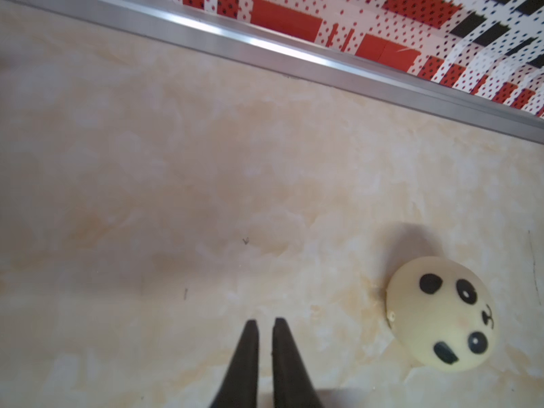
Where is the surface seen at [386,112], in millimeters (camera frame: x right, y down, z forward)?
(106, -80, 217)

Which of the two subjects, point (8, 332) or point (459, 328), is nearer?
point (8, 332)

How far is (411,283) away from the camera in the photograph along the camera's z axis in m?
0.16

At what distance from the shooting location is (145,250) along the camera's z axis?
0.14 metres

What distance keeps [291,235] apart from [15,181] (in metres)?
0.17

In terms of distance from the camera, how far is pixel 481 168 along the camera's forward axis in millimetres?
235

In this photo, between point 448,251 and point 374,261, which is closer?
point 374,261

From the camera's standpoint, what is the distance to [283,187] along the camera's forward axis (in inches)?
6.78

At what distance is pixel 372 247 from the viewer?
7.19 inches

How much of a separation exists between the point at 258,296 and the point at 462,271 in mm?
135

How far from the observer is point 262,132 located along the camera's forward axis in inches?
6.96

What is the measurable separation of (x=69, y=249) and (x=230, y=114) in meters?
0.13

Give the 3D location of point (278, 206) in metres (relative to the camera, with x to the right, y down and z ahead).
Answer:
(0.005, 0.002, 0.168)

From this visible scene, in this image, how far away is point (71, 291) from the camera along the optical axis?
0.12 m

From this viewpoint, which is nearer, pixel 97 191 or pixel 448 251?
pixel 97 191

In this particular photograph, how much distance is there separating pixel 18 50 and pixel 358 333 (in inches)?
11.33

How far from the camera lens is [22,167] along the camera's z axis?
12.9cm
